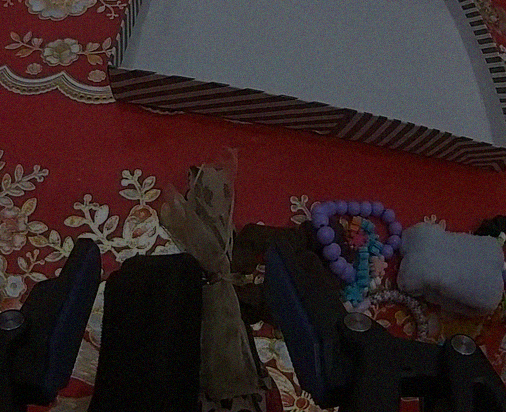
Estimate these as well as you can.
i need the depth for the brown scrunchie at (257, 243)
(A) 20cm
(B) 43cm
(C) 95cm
A
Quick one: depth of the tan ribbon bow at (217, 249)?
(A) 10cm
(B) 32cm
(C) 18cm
C
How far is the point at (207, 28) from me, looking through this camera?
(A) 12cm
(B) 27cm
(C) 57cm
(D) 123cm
B
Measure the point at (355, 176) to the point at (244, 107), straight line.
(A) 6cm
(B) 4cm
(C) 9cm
C
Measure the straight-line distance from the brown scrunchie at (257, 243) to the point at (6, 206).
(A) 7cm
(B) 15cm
B
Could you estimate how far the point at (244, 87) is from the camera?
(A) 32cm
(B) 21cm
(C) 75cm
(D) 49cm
B
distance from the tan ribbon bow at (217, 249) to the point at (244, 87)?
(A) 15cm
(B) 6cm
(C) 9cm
C
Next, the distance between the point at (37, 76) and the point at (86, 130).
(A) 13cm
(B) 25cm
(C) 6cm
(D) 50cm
C
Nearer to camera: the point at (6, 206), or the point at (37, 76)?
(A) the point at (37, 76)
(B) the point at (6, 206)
B
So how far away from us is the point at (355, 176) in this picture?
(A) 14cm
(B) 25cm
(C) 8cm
B
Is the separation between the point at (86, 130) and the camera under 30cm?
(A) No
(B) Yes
B
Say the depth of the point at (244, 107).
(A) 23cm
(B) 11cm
A
